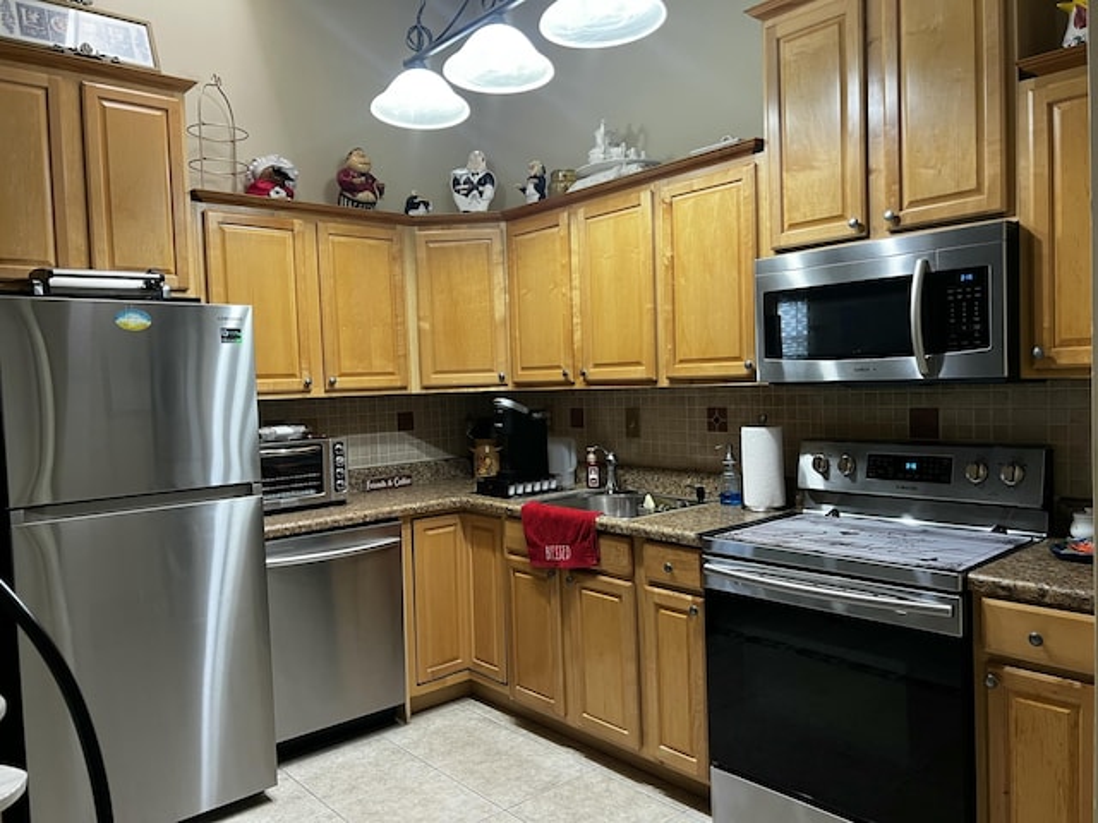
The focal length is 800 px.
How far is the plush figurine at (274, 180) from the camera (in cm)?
327.9
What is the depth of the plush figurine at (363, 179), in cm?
358.6
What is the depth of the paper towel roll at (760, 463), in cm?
272.1
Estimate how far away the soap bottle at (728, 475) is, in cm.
291.8
